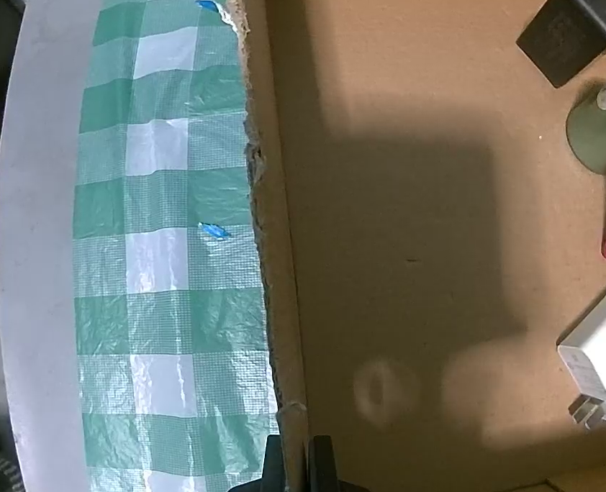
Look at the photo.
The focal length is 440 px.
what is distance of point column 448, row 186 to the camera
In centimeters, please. 20.8 centimeters
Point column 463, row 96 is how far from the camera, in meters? 0.216 meters
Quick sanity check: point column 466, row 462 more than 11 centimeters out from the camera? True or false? true
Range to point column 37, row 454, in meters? 0.189 meters
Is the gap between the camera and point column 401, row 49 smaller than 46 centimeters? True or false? true
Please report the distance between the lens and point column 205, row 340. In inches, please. 7.8 inches
